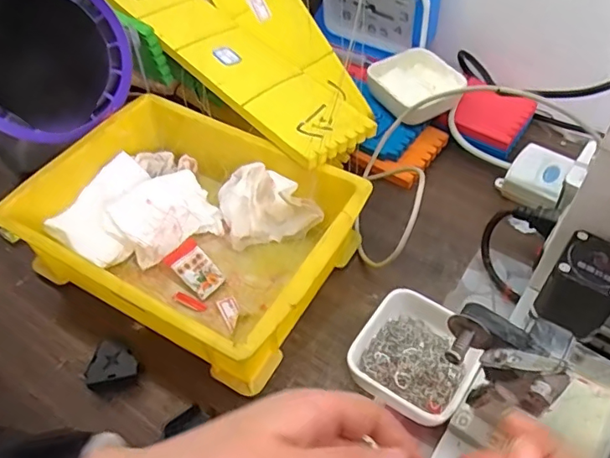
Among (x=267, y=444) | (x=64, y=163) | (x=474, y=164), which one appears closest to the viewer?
(x=267, y=444)

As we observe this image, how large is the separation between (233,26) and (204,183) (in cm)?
17.8

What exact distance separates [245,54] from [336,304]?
0.263 m

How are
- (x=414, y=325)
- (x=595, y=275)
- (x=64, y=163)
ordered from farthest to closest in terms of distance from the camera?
1. (x=64, y=163)
2. (x=414, y=325)
3. (x=595, y=275)

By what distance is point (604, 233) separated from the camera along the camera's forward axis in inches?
13.09

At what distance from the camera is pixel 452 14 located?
548mm

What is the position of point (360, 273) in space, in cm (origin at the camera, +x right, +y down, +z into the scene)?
(4.8, 3.8, 45.2)

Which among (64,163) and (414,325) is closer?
(414,325)

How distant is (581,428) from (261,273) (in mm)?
265

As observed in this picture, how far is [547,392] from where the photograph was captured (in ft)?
0.781

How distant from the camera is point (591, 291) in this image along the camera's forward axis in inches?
12.24

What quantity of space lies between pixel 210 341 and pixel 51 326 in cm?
17.8

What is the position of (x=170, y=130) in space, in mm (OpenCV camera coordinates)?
(-127, -93, 503)

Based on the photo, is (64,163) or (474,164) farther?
(474,164)

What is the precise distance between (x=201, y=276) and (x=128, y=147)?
0.155 metres

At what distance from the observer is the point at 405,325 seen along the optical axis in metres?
0.406

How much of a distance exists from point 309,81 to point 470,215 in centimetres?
19.9

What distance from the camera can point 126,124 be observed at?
490mm

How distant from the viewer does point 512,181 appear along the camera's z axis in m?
0.484

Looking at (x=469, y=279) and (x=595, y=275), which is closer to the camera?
(x=595, y=275)

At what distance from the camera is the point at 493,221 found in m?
0.440

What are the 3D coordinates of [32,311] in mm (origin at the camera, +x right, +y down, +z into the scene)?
(-225, 68, 446)

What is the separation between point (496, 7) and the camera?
525mm
